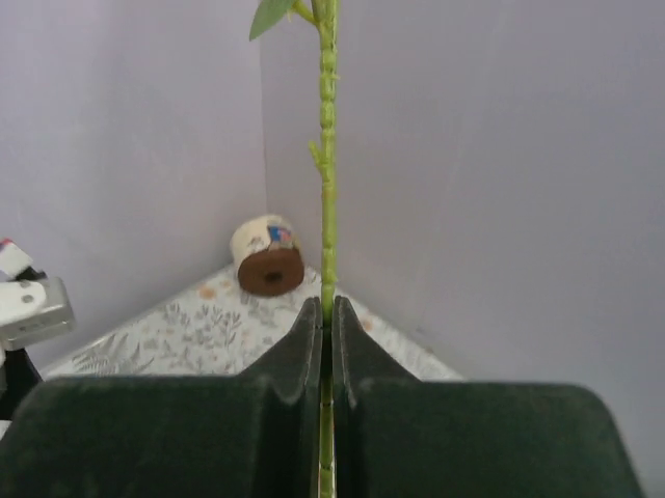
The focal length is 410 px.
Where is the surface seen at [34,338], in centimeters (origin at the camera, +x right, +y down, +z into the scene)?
(-19.2, 5.5, 26.0)

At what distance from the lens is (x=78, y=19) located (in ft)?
1.561

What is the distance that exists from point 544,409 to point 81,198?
67.7 centimetres

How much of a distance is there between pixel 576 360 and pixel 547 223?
19.7 centimetres

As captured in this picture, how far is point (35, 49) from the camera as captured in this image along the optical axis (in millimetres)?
461

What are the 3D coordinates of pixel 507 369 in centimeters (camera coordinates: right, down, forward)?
(26.8, 17.9, 62.2)

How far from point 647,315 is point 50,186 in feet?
2.480

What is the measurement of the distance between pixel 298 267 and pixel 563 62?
0.490 m

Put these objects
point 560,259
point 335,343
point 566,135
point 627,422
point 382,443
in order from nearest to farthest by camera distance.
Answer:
point 382,443 < point 335,343 < point 566,135 < point 560,259 < point 627,422

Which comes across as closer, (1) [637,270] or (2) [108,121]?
(1) [637,270]

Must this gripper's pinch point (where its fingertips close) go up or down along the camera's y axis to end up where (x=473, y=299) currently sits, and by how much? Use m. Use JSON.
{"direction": "down", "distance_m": 0.049}

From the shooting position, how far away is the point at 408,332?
2.397 feet

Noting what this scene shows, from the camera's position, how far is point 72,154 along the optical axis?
1.790ft

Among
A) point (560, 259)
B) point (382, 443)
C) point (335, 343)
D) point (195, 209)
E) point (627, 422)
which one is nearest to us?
point (382, 443)

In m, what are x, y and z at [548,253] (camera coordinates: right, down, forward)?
(0.263, 0.000, 0.496)

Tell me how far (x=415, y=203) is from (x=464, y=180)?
93 millimetres

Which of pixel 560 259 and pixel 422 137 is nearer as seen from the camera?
pixel 560 259

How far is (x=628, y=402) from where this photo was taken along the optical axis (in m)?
0.510

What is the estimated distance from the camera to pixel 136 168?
623 millimetres

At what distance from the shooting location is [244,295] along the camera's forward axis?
76.1 cm

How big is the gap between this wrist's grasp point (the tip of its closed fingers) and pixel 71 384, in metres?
0.117

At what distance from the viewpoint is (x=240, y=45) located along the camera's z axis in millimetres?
642

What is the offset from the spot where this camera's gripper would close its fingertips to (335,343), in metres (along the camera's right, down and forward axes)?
(0.002, 0.003, -0.049)

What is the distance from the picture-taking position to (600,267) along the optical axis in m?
0.460

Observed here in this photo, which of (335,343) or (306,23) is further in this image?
(306,23)

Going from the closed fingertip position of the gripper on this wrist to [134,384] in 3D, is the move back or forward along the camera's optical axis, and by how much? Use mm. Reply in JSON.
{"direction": "back", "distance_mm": 115}

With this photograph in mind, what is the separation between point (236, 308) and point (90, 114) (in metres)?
0.377
